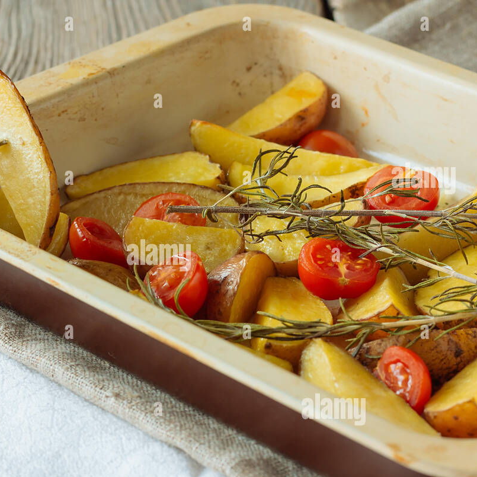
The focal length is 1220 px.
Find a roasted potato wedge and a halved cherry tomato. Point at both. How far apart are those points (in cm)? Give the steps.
Roasted potato wedge: at (15, 155), depth ~ 48.6 cm
Halved cherry tomato: at (336, 269), depth ~ 45.2 cm
Difference across the image ~ 13.2 cm
Depth difference = 48.6 - 45.2 = 3.4 cm
Straight-line distance = sqrt(difference across the image**2 + depth difference**2) = sqrt(13.2**2 + 3.4**2) = 13.6 cm
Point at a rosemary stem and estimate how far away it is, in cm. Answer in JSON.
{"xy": [333, 211], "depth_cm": 44.8}
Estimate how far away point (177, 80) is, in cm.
60.5
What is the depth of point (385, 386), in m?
0.422
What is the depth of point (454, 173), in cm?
57.6
